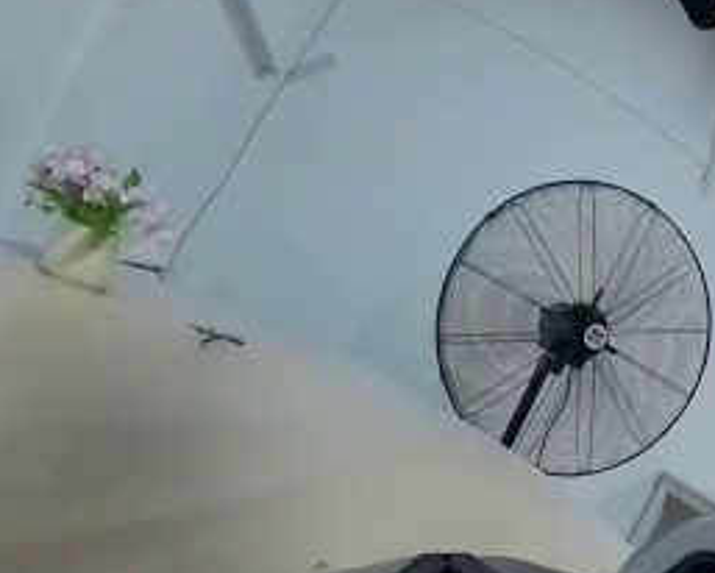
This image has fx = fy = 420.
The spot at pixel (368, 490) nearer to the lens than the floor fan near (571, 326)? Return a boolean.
true
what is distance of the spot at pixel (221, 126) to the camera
Seen from the camera, the spot at pixel (221, 126) lies at a depth of 60.3 inches.
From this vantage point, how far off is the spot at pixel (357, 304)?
The photo places the spot at pixel (357, 304) at a depth of 66.2 inches.
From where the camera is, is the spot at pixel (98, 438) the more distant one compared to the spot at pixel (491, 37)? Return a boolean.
false
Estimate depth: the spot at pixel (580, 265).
Along the camera's viewing axis, the spot at pixel (580, 265) is 40.3 inches out.
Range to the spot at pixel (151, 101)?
The spot at pixel (151, 101) appears at a camera distance of 43.4 inches.
